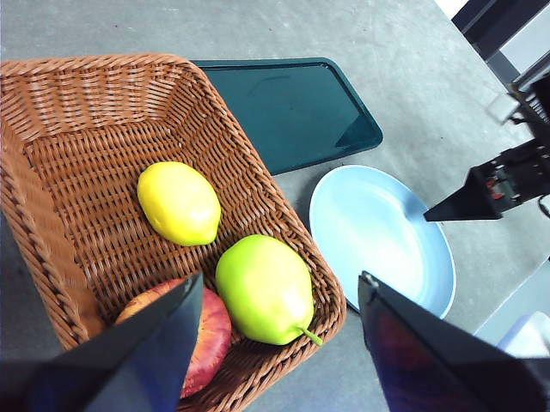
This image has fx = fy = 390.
If I want the fingers aimed exactly at the wicker basket at column 104, row 95, how do I shift them without going forward? In cm, please. A rough figure will do. Digits only. Count right and down as positive.
(-16, -4)
If I want the fingers aimed exactly at the green apple at column 265, row 289, how do I shift them without going forward? In cm, please. A rough figure will do. Digits only. Use signs: + is right and down.
(-1, +8)
Find the depth of the green apple at column 265, row 289. In cm, please. A rough figure will do. Digits only.
27
Please say whether the lemon at column 179, row 203 lies to the right of the robot's hand. Return a boolean.
False
